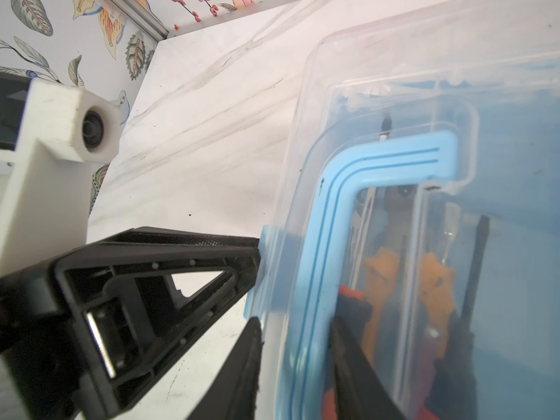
Ranking the spot at (259, 121) and the spot at (318, 238) by depth, the farther comes out as the spot at (259, 121).
Between the spot at (68, 24) and the spot at (172, 182), the one that lies farther from the camera is the spot at (68, 24).
The spot at (195, 46) appears at a camera distance of 45.2 cm.
The z-distance from the camera to the spot at (242, 98) is 34.4 cm.
The depth of the spot at (50, 66) is 46.4 cm.
The vector from the spot at (318, 238) to the spot at (195, 46) has a length of 50.1 cm.
The 3D distance between the spot at (68, 24) and the spot at (172, 182) comes to 38.9 cm.
